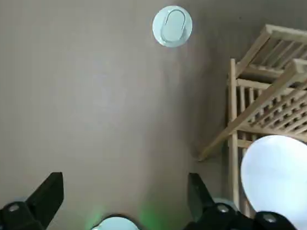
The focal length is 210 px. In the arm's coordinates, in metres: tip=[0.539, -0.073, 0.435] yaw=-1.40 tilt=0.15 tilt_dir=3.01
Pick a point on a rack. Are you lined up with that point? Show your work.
Rack: pixel (260, 98)
Spot straight below the gripper: (145, 82)
Offset right in the image ≈ 0.202 m
Offset up in the image ≈ 0.008 m, ignoring height (the point only appears below the landing spot because of the viewpoint)
Image right, in the arm's axes = (cos(yaw), sin(yaw)) = (cos(-1.40), sin(-1.40)) = (0.170, -0.985)
Image up, in the arm's axes = (-sin(yaw), cos(yaw)) = (0.985, 0.170)
Move = offset right × image right + offset up × image up = 0.202 × (0.170, -0.985) + 0.008 × (0.985, 0.170) = (0.042, -0.198) m
New position = tip + move = (0.539, -0.073) + (0.042, -0.198) = (0.581, -0.271) m
Distance to move = √(0.042² + (-0.198)²) = 0.202 m
Lined up (within 0.02 m)? 0.202 ≥ 0.02, so no
